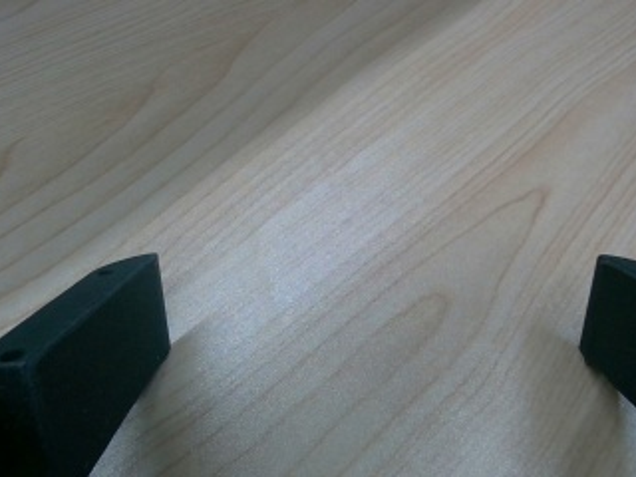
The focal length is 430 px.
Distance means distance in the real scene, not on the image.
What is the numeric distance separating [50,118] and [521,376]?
0.691ft

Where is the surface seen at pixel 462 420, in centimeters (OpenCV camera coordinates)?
(4.0, 5.1, 11.9)

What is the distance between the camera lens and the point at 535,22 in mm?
213

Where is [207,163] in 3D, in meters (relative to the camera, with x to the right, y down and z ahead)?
(-0.043, -0.029, 0.172)

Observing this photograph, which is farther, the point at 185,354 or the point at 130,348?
the point at 185,354

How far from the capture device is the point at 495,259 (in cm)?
14.4

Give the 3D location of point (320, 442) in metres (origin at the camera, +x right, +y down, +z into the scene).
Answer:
(0.001, 0.056, 0.118)

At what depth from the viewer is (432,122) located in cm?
17.8

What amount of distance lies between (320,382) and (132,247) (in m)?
0.082

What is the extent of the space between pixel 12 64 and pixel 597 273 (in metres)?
0.259

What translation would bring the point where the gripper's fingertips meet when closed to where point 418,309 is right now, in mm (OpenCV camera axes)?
(18, 15, 23)

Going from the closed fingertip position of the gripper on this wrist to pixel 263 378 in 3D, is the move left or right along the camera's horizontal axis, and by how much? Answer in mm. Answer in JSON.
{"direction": "left", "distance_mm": 30}

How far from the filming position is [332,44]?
0.209 metres

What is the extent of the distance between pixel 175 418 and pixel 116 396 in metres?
0.050

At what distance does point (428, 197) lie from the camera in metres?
0.158

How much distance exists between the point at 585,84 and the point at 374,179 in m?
0.111

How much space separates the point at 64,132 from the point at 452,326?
17.5 cm

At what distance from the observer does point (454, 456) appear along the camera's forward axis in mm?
114

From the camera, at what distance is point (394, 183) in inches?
6.40

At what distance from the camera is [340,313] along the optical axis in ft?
0.450

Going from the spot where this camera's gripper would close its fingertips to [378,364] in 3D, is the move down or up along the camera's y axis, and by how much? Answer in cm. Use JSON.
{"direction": "down", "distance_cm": 3.0}

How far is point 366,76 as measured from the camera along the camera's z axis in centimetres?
19.5

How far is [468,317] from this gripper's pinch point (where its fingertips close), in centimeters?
4.3

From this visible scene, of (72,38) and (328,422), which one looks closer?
(328,422)

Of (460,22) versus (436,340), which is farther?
(460,22)

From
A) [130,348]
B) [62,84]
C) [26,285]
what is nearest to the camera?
[130,348]

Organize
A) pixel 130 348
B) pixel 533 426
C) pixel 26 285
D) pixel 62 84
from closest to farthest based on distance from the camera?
1. pixel 130 348
2. pixel 533 426
3. pixel 26 285
4. pixel 62 84
